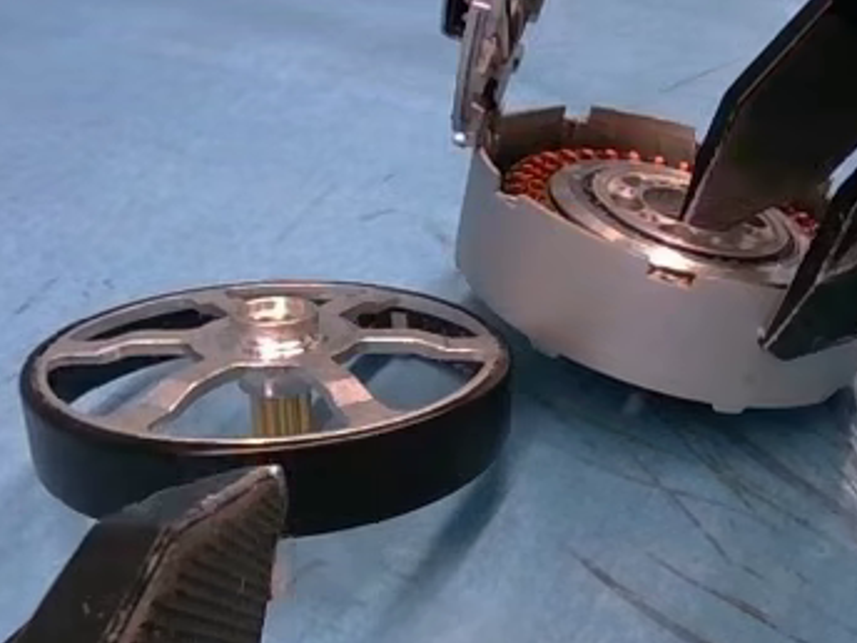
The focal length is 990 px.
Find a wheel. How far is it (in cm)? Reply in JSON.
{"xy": [133, 412], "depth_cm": 14.9}
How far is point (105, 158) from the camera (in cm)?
28.5
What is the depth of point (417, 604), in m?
0.166
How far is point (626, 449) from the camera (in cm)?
19.6
